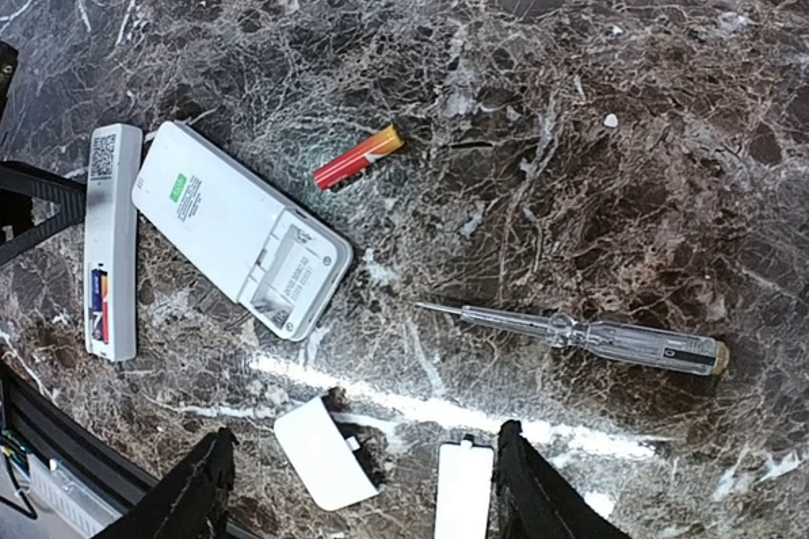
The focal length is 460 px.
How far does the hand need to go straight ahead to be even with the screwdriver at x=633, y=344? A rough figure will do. 5 cm forward.
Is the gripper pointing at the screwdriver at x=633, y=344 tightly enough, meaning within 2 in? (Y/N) N
